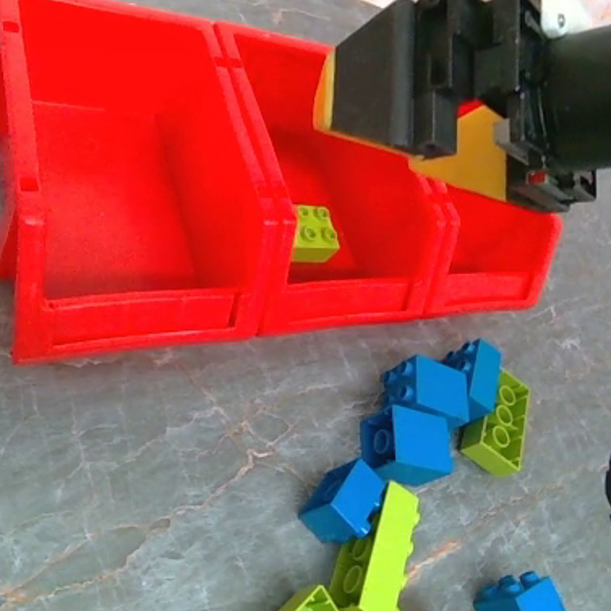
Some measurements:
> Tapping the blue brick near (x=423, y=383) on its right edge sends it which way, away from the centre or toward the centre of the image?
toward the centre
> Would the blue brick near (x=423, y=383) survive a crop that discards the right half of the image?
no
